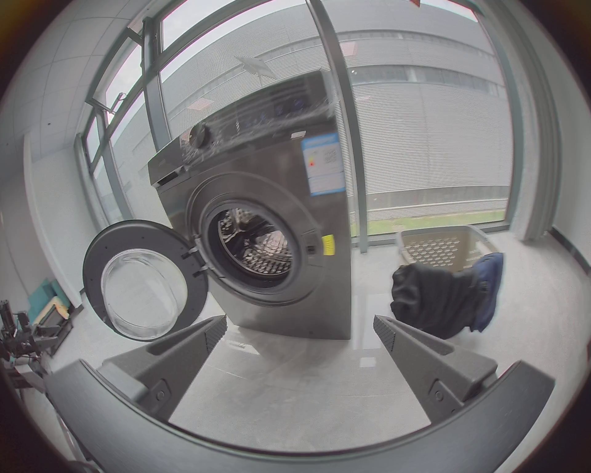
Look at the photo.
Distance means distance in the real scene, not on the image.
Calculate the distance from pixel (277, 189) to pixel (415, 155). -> 103.4 centimeters.
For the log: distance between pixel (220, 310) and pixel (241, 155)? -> 90.5 centimeters.
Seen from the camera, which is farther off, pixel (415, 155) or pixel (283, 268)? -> Pixel (415, 155).
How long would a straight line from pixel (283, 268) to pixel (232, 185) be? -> 33.3 centimeters.
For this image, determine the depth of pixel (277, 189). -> 32.8 centimeters.
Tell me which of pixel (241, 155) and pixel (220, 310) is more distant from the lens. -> Pixel (220, 310).
